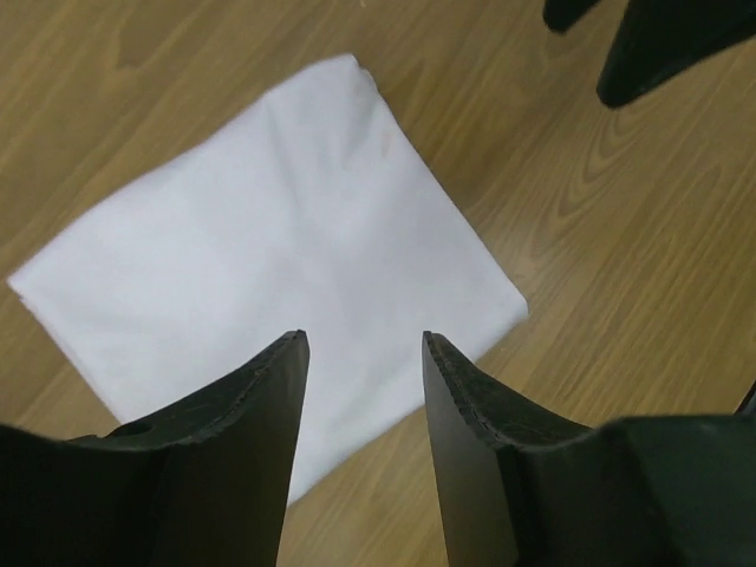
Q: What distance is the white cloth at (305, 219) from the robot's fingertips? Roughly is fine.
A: About 144 mm
